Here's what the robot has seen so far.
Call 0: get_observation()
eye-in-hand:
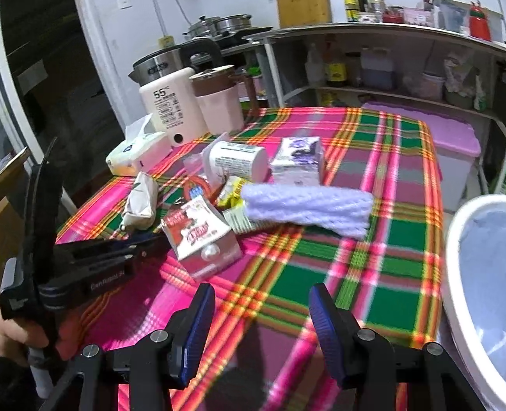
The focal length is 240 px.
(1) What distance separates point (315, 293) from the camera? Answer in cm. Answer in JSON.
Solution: {"result_cm": 10.4}
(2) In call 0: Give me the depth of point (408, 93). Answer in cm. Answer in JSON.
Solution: {"result_cm": 84.6}
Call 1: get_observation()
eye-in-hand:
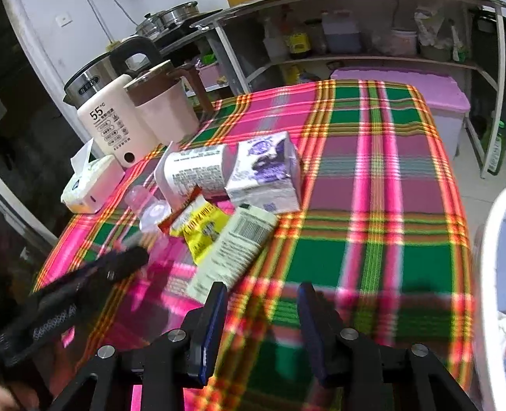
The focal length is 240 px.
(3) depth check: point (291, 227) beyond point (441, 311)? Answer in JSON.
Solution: {"result": true}
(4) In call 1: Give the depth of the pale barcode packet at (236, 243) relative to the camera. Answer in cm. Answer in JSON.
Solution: {"result_cm": 16.8}
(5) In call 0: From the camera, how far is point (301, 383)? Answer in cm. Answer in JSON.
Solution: {"result_cm": 11.4}
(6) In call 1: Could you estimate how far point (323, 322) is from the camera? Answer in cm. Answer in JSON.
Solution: {"result_cm": 8.0}
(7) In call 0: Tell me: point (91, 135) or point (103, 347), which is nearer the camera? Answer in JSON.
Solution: {"result": "point (103, 347)"}
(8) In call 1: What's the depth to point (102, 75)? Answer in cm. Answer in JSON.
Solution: {"result_cm": 31.2}
